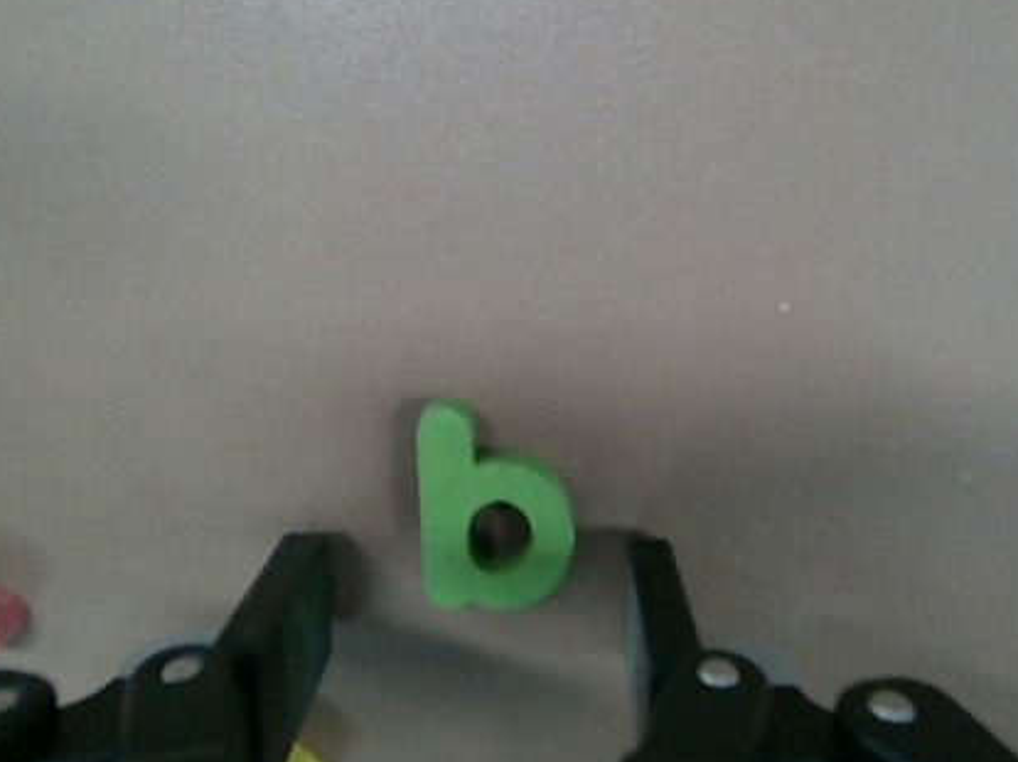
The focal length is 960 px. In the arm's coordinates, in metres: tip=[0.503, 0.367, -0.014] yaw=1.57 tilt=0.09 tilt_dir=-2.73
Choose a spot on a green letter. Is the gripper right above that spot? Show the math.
Green letter: at (485, 517)
Spot straight below the gripper: (481, 591)
Error right in the image ≈ 0.001 m
Error up in the image ≈ 0.015 m
Image right, in the arm's axes = (cos(yaw), sin(yaw)) = (cos(1.57), sin(1.57)) = (0.001, 1.000)
Image up, in the arm's axes = (-sin(yaw), cos(yaw)) = (-1.000, 0.001)
Move = error right × image right + error up × image up = 0.001 × (0.001, 1.000) + 0.015 × (-1.000, 0.001) = (-0.015, 0.001) m
Goal = tip + move = (0.503, 0.367) + (-0.015, 0.001) = (0.488, 0.368) m
Distance to move = √((-0.015)² + 0.001²) = 0.015 m
Lined up (within 0.02 m)? 0.015 < 0.02, so yes
